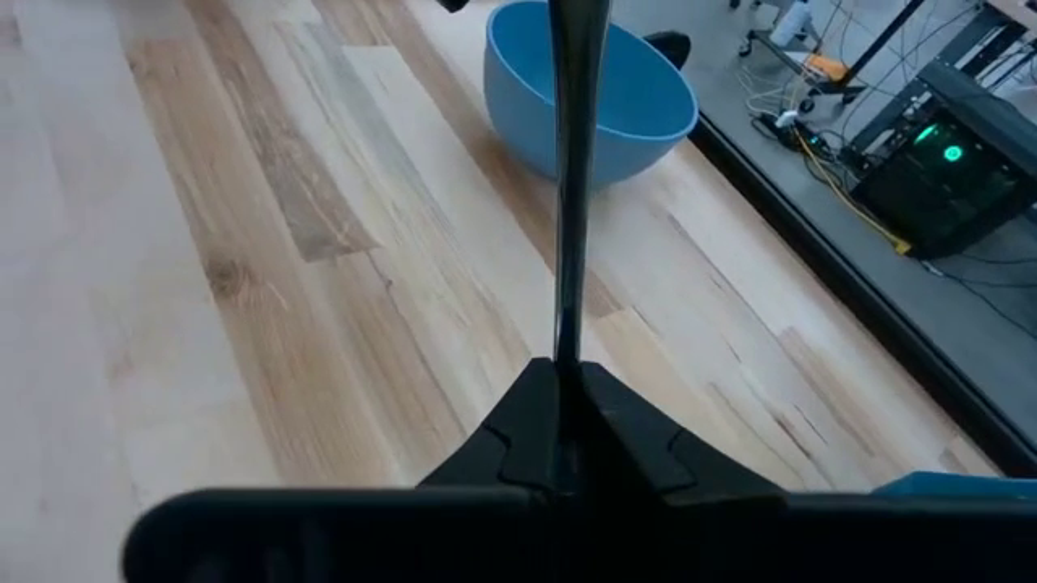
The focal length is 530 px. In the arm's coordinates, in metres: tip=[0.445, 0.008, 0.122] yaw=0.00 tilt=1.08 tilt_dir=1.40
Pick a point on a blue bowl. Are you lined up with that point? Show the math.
Blue bowl: at (645, 97)
Spot straight below the gripper: (440, 550)
Offset right in the image ≈ 0.113 m
Offset up in the image ≈ 0.315 m
Image right, in the arm's axes = (cos(yaw), sin(yaw)) = (cos(0.00), sin(0.00)) = (1.000, 0.000)
Image up, in the arm's axes = (-sin(yaw), cos(yaw)) = (0.000, 1.000)
Move = offset right · image right + offset up · image up = 0.113 · (1.000, 0.000) + 0.315 · (0.000, 1.000) = (0.113, 0.315) m
New position = tip + move = (0.445, 0.008) + (0.113, 0.315) = (0.558, 0.323) m
Distance to move = √(0.113² + 0.315²) = 0.335 m
Lined up (within 0.02 m)? 0.335 ≥ 0.02, so no
